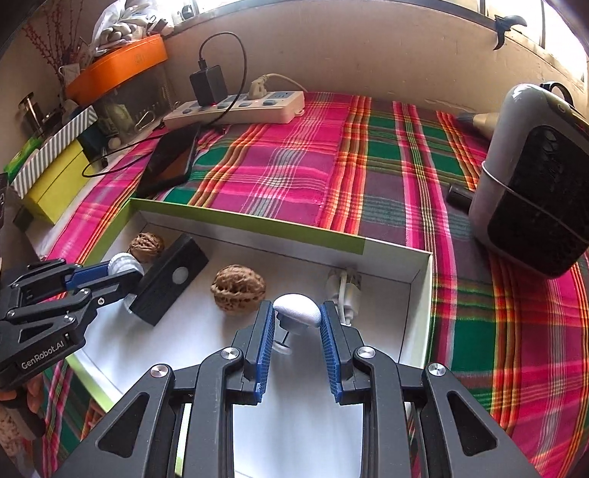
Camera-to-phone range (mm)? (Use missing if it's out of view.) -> 259 millimetres
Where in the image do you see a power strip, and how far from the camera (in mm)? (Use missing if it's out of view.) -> (235, 108), 300 millimetres
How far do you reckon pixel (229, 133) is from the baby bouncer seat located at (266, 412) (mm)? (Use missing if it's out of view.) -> missing
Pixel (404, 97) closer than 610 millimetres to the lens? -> yes
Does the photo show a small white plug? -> yes
